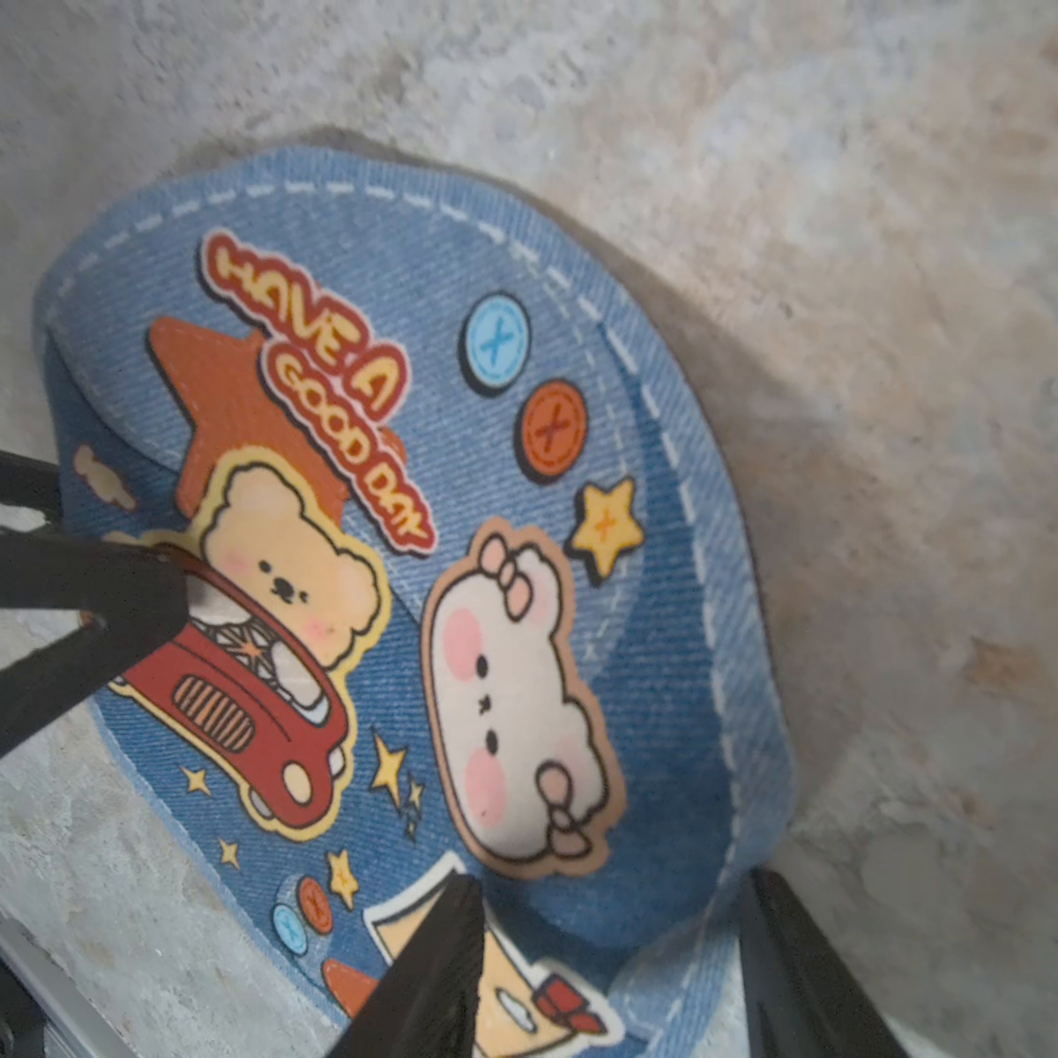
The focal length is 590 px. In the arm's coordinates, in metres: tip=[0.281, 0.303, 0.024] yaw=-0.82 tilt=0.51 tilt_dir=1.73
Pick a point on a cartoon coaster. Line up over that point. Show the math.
Cartoon coaster: at (375, 406)
Spot straight below the gripper: (624, 880)
Gap right in the image ≈ -0.046 m
Gap up in the image ≈ 0.071 m
Image right, in the arm's axes = (cos(yaw), sin(yaw)) = (cos(-0.82), sin(-0.82)) = (0.682, -0.731)
Image up, in the arm's axes = (-sin(yaw), cos(yaw)) = (0.731, 0.682)
Move = gap right × image right + gap up × image up = -0.046 × (0.682, -0.731) + 0.071 × (0.731, 0.682) = (0.021, 0.082) m
New position = tip + move = (0.281, 0.303) + (0.021, 0.082) = (0.302, 0.385) m
Distance to move = √(0.021² + 0.082²) = 0.085 m
Lined up already (within 0.02 m)? 0.085 ≥ 0.02, so no
